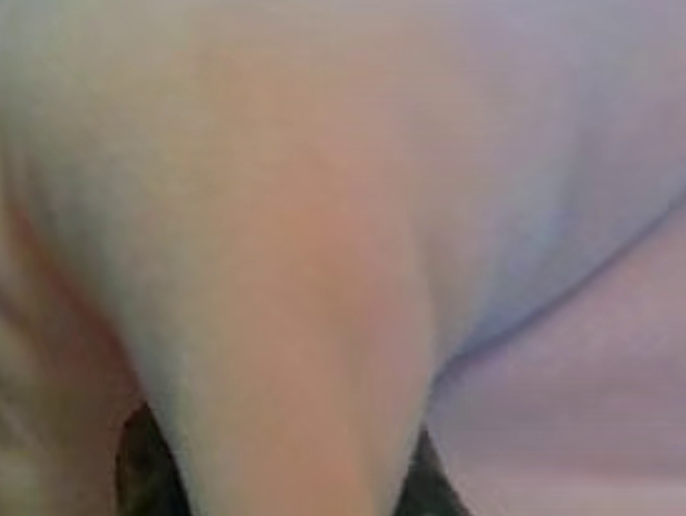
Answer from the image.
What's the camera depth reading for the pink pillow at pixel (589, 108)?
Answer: ~103mm
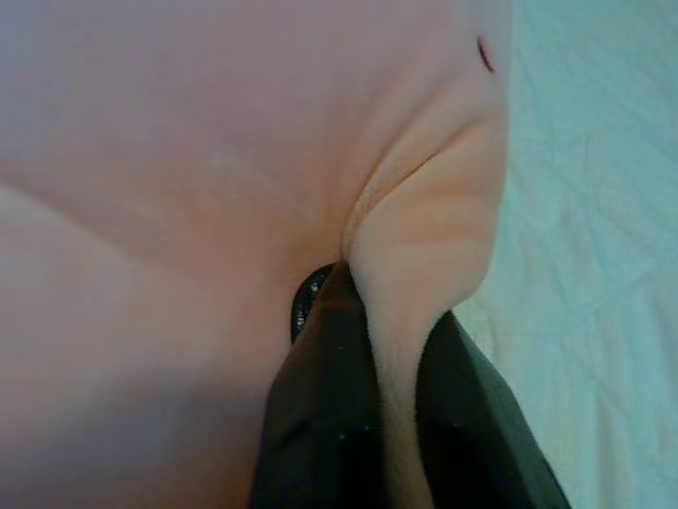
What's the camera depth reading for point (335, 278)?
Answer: ~76mm
